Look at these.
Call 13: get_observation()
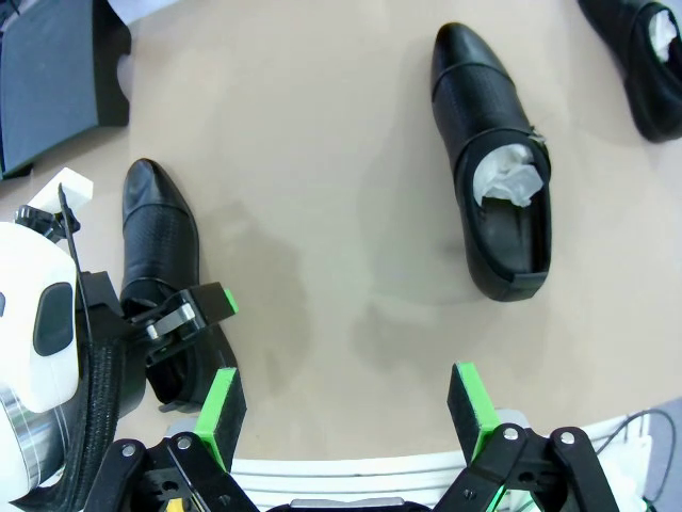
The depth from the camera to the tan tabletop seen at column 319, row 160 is 38 centimetres.
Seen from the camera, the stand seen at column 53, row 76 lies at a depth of 36 centimetres.
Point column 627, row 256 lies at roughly 32 centimetres from the camera.
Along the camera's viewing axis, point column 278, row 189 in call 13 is 39 centimetres out.
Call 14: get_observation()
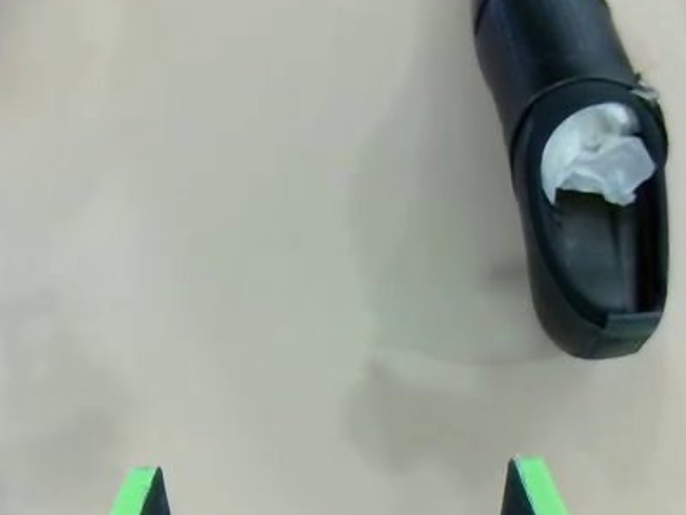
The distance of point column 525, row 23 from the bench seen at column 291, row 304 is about 21 centimetres.
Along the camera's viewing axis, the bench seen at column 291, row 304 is 37 centimetres out.
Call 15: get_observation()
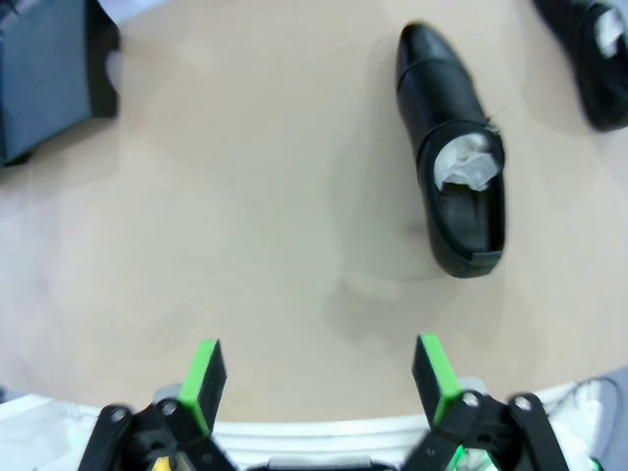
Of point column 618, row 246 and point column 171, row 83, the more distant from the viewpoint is point column 171, row 83.
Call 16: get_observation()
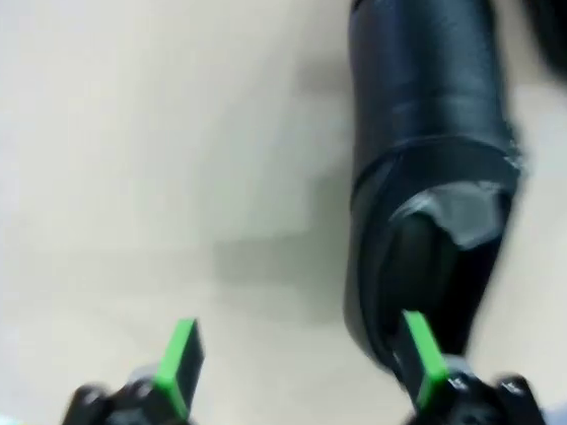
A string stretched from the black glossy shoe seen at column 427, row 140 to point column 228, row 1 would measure 15 centimetres.
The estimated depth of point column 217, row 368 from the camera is 26 centimetres.
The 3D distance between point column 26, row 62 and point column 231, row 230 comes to 20 centimetres.
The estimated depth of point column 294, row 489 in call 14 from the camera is 36 centimetres.
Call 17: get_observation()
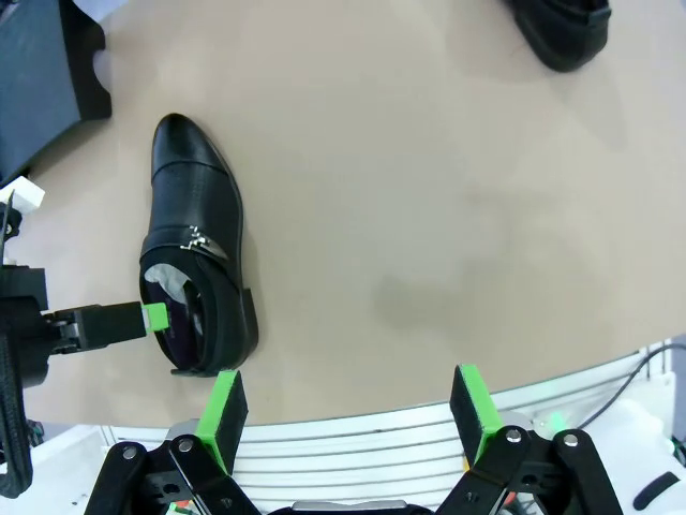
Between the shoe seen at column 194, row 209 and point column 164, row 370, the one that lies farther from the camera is point column 164, row 370.
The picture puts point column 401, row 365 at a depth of 37 centimetres.
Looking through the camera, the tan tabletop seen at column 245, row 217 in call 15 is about 39 centimetres away.
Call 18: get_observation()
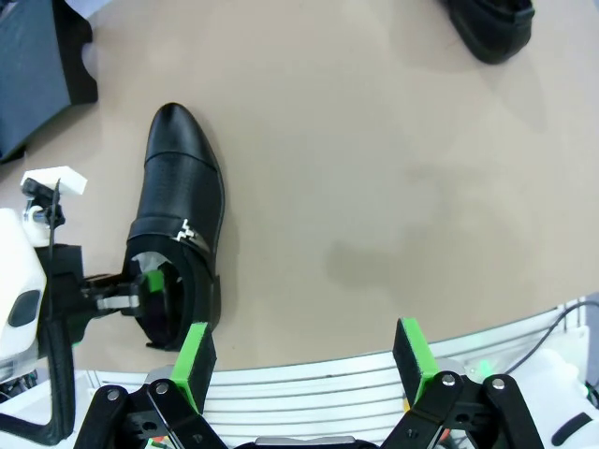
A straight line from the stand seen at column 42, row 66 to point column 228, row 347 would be 49 centimetres long.
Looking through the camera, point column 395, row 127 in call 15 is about 36 centimetres away.
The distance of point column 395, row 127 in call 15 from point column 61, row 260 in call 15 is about 50 centimetres.
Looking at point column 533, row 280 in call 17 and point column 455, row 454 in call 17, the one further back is point column 455, row 454 in call 17.
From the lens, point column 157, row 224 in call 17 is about 34 centimetres away.
